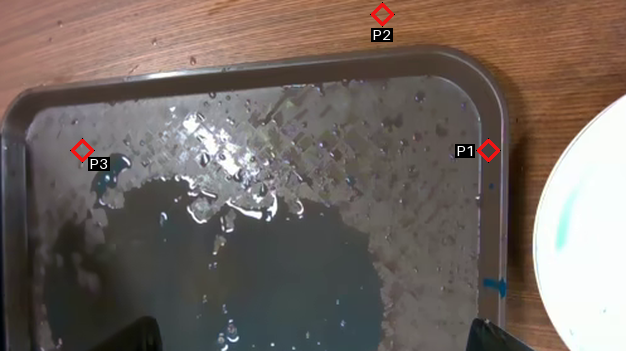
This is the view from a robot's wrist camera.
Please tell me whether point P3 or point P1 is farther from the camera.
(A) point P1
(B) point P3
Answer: B
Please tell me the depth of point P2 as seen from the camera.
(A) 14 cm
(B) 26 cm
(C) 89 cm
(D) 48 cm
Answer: B
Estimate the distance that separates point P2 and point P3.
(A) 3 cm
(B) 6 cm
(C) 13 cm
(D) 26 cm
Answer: D
